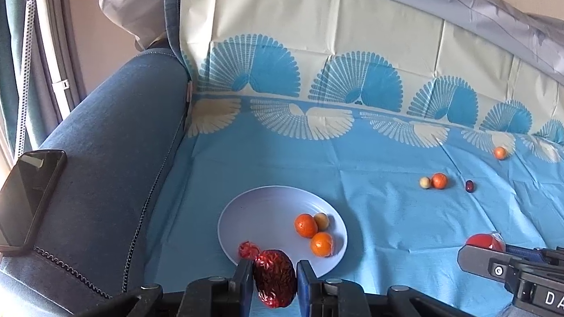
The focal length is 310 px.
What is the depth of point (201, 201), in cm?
50.2
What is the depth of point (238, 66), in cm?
70.6
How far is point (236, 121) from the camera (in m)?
0.720
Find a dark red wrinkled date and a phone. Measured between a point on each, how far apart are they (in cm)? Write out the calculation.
Dark red wrinkled date: pixel (275, 276), depth ~ 13.4 cm
Phone: pixel (29, 208), depth ~ 24.5 cm
Offset in the image plane ~ 26.3 cm
Depth offset = 24.5 - 13.4 = 11.1 cm
Total distance = sqrt(offset in the image plane**2 + depth offset**2) = sqrt(26.3**2 + 11.1**2) = 28.5 cm
